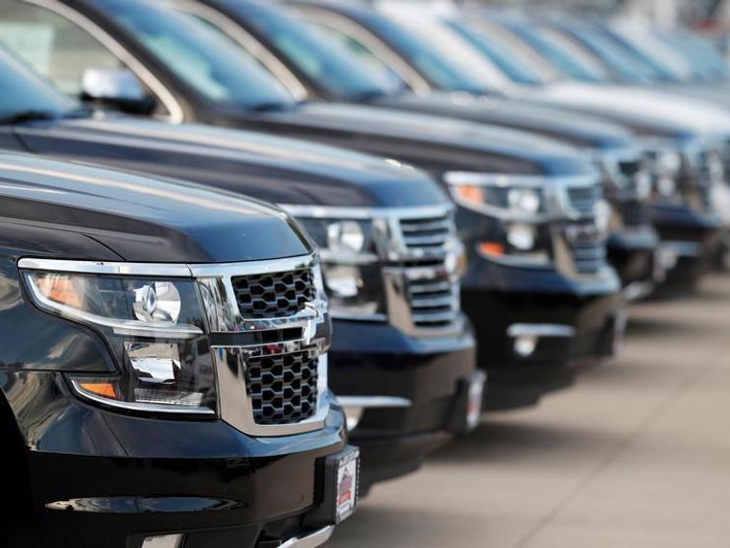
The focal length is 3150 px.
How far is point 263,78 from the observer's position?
1533 centimetres

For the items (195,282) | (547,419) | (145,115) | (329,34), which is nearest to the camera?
(195,282)

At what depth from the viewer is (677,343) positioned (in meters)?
21.7

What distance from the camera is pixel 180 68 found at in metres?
14.3

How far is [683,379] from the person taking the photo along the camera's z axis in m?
18.9

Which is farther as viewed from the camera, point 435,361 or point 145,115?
point 145,115

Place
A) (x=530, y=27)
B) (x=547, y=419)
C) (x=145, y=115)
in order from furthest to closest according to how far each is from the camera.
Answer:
(x=530, y=27)
(x=547, y=419)
(x=145, y=115)

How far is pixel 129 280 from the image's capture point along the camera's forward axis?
7.54 meters

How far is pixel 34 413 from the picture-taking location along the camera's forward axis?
7.34m

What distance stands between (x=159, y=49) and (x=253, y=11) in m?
3.17

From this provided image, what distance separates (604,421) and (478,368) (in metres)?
2.42

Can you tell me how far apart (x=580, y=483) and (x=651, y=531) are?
5.47ft

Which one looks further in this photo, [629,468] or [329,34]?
[329,34]

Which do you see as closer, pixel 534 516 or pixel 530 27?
pixel 534 516

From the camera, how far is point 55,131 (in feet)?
37.3

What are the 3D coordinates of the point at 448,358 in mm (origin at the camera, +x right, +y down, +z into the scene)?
(306, 310, 11563)

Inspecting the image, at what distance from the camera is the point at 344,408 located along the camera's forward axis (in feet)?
36.1

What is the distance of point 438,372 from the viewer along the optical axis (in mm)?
11469

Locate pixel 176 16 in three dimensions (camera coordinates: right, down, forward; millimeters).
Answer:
(-918, -1249, 15283)

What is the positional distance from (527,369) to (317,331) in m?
5.93

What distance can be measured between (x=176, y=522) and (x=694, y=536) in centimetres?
482

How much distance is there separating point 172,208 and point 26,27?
6.24m

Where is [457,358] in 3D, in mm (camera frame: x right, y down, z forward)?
(342, 313, 11684)
